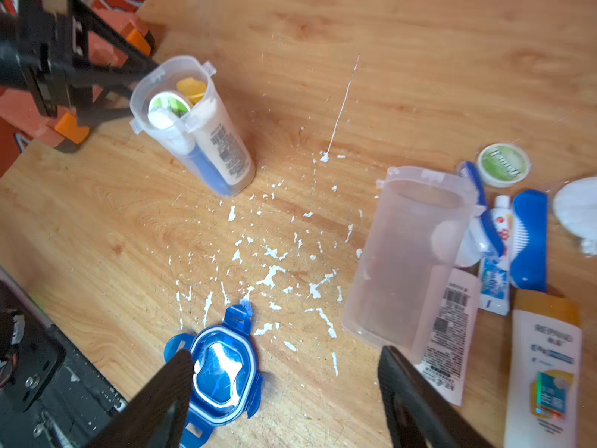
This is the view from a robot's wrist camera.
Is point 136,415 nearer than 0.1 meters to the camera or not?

Yes.

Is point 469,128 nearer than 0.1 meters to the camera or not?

No.

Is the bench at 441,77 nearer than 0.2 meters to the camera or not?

No.

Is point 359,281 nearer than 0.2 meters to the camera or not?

No.

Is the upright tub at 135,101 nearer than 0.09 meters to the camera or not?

No.

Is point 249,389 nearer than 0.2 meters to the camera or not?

No.

